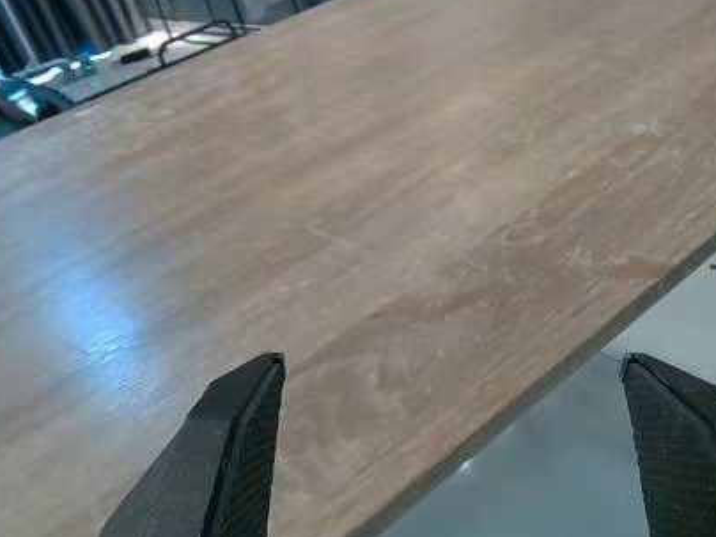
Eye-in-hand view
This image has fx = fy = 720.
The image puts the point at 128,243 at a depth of 42.8 centimeters.
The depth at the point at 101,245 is 43.7 centimeters.
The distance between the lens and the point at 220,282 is 35.5 centimeters.
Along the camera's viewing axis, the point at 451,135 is 43.0 centimeters out.
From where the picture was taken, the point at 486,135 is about 41.3 centimeters away.
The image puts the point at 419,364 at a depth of 26.1 centimeters.
